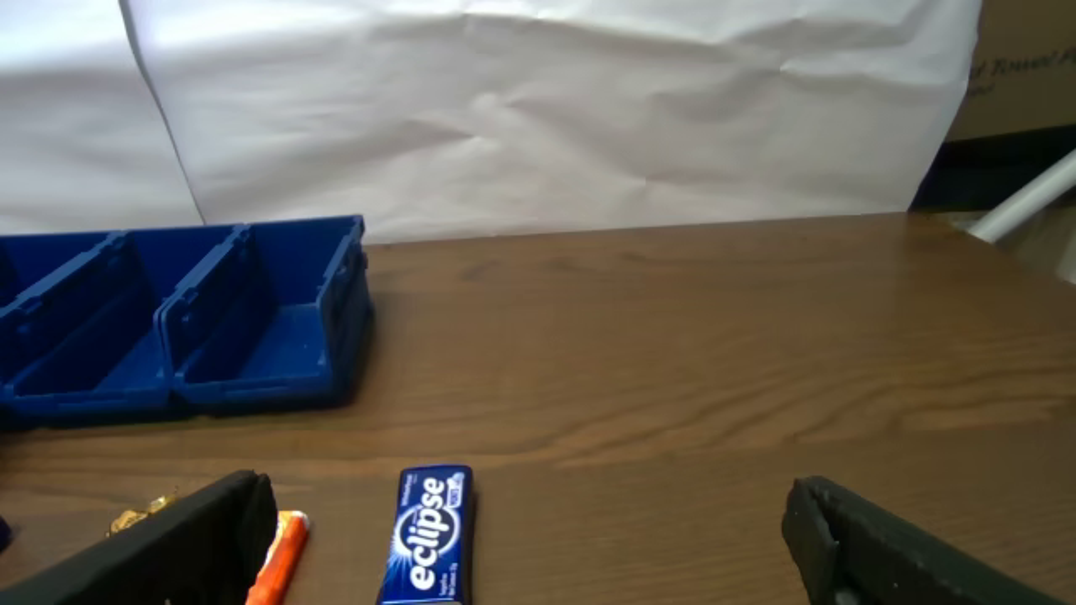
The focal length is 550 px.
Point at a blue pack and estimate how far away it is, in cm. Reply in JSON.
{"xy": [427, 536], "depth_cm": 26.2}
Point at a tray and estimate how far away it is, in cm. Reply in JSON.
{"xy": [185, 328], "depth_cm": 34.8}
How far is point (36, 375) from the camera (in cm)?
34.9
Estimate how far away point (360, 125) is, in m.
0.527
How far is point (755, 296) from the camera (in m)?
0.491
